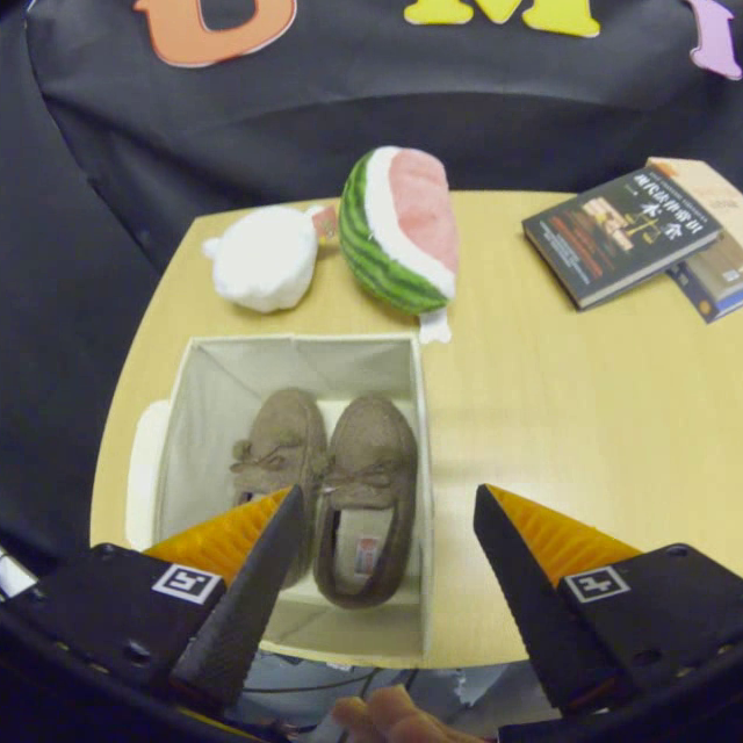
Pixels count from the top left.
For my lab report, what is the width of the watermelon-slice plush @ (x=398, y=230)? (Unit: centimetres) No need to be exact. Write numbers in words.
fourteen centimetres
Measure the white plush toy @ (x=265, y=251) to the watermelon-slice plush @ (x=398, y=230), straight line. (Unit: centimetres) No need to be exact. Write numbers in words.
seventeen centimetres
Farther one, the storage box @ (x=238, y=369) or the white plush toy @ (x=265, y=251)?
the white plush toy
